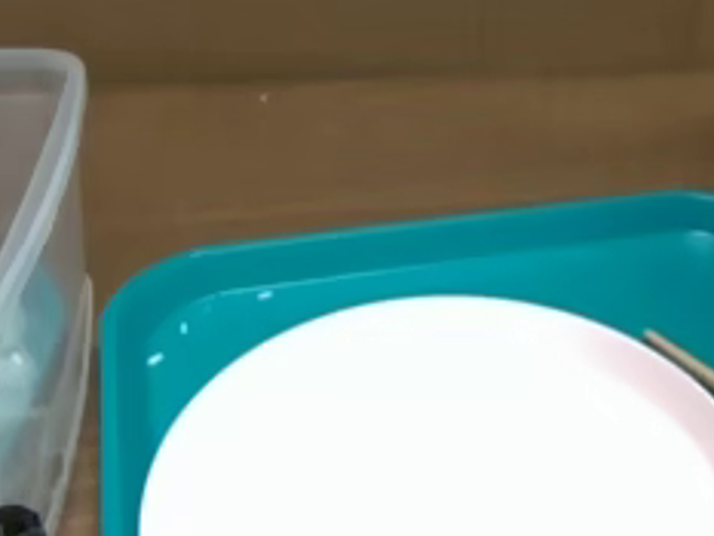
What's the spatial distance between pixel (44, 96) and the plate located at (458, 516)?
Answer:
20.2 centimeters.
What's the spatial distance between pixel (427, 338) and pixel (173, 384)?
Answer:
9.3 centimeters.
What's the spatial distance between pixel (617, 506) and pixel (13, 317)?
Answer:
18.6 centimeters.
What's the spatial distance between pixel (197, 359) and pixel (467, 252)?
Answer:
12.6 centimeters.
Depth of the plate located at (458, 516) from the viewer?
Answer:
31.8 centimeters.
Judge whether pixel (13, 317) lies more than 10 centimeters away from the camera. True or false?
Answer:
True.
